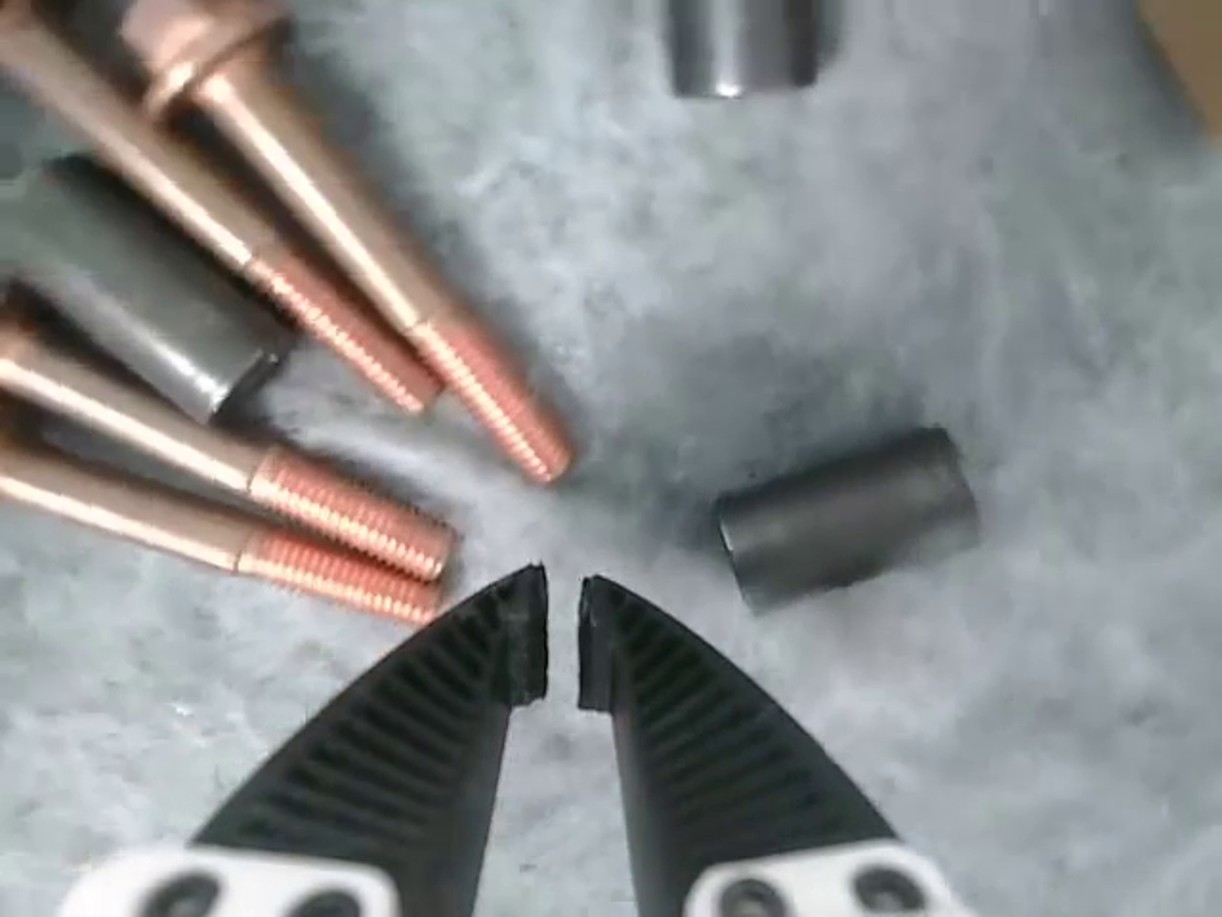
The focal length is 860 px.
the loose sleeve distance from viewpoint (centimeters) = 12.6
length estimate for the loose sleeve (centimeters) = 3.5
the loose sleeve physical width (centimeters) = 1.9
